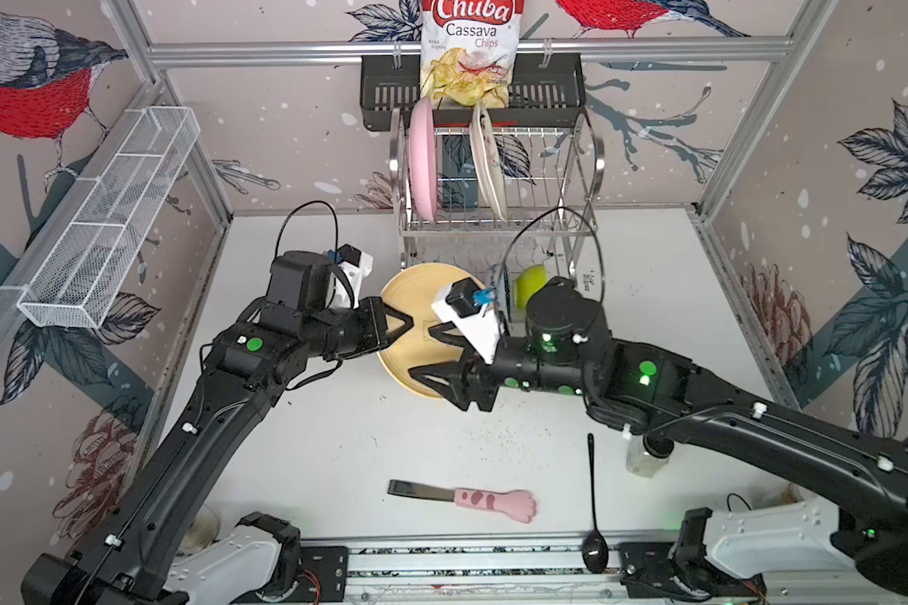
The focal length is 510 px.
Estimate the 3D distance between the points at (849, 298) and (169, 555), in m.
1.005
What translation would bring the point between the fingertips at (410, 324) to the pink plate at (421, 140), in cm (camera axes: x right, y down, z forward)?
1.8, -26.1, -1.8
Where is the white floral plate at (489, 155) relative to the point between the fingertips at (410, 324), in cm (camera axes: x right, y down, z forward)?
13.0, -27.4, 15.6
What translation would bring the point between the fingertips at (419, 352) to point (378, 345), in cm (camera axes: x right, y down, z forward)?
-5.1, -0.9, 0.0
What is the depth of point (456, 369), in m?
0.541
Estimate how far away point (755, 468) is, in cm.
46.5
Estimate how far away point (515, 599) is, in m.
0.731
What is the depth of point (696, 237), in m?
1.193
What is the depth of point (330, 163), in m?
1.180
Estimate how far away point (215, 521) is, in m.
0.793
